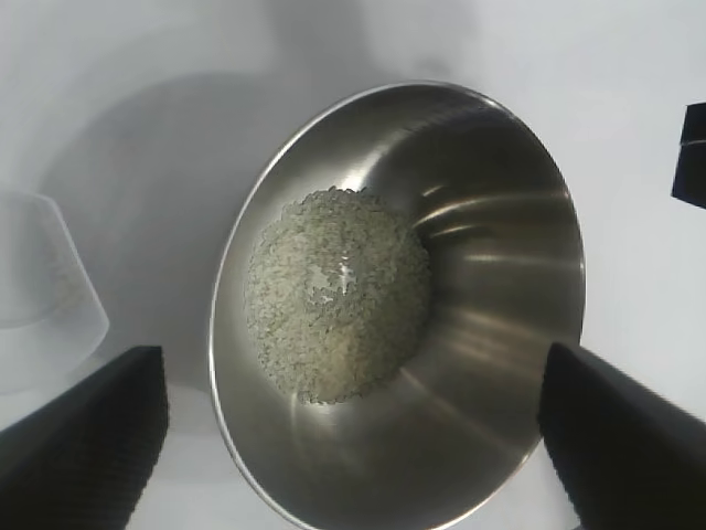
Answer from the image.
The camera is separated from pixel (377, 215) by 356 mm.
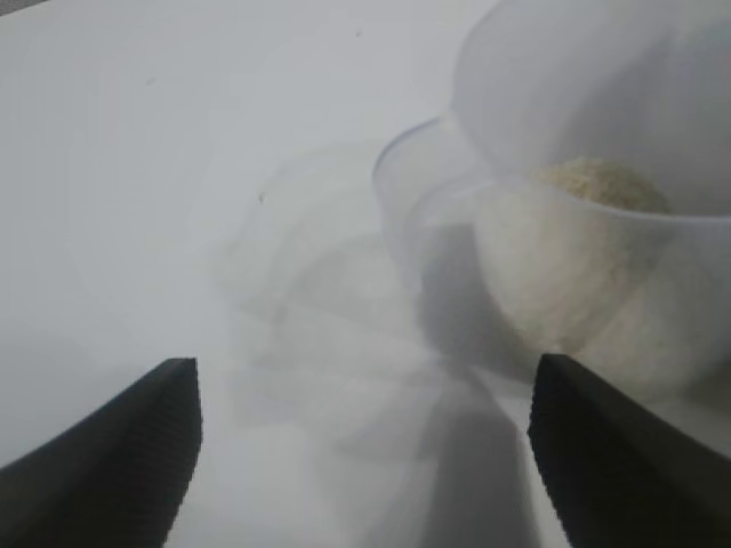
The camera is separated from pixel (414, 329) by 171 mm.
